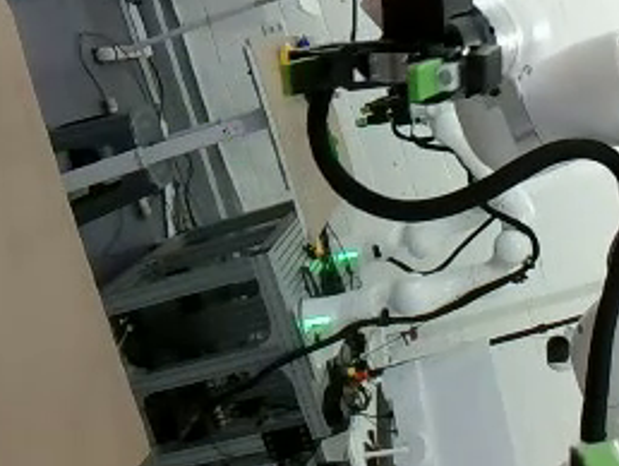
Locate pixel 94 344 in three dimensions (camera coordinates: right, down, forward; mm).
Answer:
(-253, 131, 999)

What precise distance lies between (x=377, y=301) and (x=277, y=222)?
17.59 inches

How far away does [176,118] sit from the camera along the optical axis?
165.65 inches

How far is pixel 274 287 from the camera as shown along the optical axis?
2.40m

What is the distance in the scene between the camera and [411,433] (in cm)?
257.9

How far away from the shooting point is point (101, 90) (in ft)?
11.51

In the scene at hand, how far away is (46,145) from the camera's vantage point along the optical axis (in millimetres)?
1006

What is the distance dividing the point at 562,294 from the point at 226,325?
2.35 metres

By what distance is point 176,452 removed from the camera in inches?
104.30

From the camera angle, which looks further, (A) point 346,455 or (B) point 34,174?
(A) point 346,455

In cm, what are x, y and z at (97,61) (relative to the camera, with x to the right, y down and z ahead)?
(-87.6, -71.0, 348.0)

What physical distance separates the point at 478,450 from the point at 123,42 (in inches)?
97.31

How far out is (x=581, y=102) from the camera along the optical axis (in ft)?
2.29

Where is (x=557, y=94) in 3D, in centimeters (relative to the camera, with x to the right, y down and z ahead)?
(20.9, -11.7, 70.7)

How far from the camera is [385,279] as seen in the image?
3147mm

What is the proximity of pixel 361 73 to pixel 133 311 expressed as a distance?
2215 millimetres

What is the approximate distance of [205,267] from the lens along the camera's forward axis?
2525 mm

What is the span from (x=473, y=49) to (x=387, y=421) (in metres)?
2.20

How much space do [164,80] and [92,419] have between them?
338.5 cm
